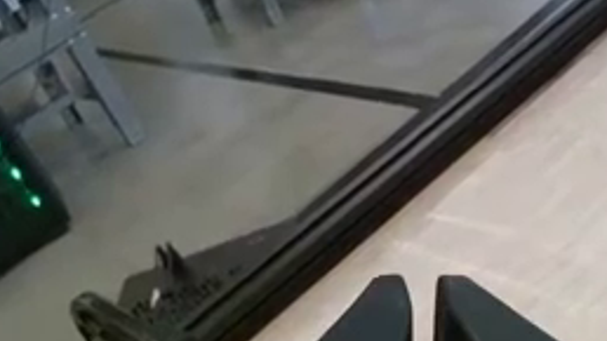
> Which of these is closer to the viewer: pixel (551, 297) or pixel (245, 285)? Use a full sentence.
Comparing pixel (551, 297) with pixel (245, 285), the nearer to the camera is pixel (551, 297).
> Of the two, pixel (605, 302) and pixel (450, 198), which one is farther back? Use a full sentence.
Comparing pixel (450, 198) and pixel (605, 302), the more distant object is pixel (450, 198).
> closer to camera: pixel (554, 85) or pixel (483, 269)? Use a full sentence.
Comparing pixel (554, 85) and pixel (483, 269), the smaller distance from the camera belongs to pixel (483, 269).
